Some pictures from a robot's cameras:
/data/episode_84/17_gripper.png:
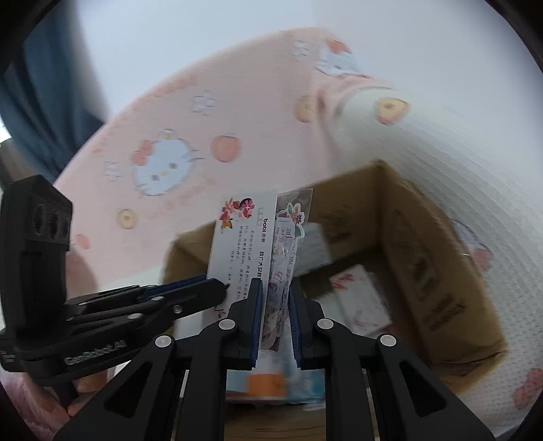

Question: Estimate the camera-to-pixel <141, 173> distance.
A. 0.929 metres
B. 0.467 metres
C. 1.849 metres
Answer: B. 0.467 metres

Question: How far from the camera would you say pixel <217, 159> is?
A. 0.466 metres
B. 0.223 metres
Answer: A. 0.466 metres

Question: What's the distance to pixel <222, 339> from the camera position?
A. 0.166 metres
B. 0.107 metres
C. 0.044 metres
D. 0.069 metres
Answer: D. 0.069 metres

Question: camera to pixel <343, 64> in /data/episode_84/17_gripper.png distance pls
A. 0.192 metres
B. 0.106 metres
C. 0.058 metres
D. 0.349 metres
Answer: D. 0.349 metres

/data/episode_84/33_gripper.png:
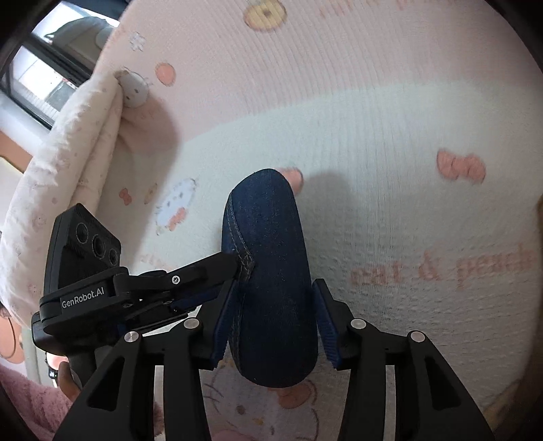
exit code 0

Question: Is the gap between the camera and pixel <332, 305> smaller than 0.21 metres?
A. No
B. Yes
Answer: B. Yes

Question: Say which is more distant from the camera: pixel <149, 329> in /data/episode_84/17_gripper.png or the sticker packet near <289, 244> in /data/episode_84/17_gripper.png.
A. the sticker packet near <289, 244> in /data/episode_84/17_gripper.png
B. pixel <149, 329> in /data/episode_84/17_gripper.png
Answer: A. the sticker packet near <289, 244> in /data/episode_84/17_gripper.png

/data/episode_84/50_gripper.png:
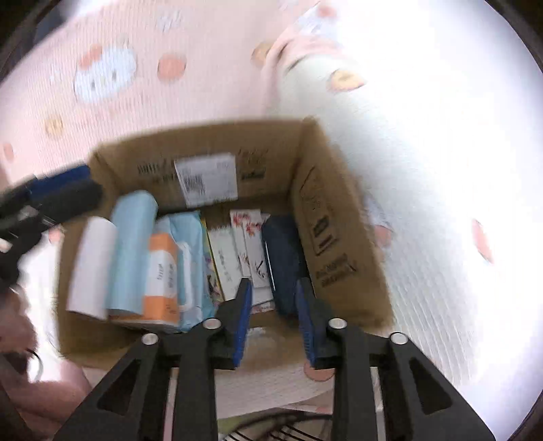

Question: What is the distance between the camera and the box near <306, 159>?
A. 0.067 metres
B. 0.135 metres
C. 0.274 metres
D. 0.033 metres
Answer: C. 0.274 metres

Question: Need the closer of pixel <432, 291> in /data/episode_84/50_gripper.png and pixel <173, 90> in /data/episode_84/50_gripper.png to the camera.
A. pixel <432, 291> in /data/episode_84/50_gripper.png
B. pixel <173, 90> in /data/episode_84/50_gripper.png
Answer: A. pixel <432, 291> in /data/episode_84/50_gripper.png

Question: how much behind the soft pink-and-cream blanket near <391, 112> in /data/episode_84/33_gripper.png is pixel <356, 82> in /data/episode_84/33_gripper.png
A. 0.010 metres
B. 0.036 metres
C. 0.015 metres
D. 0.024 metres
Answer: B. 0.036 metres

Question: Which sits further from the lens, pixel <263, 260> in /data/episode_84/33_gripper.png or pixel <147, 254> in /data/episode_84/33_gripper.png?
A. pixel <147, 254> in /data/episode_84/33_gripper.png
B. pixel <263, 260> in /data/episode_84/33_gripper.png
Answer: A. pixel <147, 254> in /data/episode_84/33_gripper.png

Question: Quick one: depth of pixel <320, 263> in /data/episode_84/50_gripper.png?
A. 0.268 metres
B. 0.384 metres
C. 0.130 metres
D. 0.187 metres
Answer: A. 0.268 metres

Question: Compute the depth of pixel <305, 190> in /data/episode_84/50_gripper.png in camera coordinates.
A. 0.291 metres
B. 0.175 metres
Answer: A. 0.291 metres

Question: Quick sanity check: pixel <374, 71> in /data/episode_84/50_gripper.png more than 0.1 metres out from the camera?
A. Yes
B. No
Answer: A. Yes

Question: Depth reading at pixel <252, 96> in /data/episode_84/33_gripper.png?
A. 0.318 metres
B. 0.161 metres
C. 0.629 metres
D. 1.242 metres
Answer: A. 0.318 metres

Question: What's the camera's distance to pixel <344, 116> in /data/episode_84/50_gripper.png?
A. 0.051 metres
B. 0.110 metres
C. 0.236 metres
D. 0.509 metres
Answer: C. 0.236 metres

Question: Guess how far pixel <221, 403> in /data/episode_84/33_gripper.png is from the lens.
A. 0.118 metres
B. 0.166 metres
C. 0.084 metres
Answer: B. 0.166 metres

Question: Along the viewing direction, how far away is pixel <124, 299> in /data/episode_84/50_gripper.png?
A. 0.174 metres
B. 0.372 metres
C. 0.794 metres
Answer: A. 0.174 metres

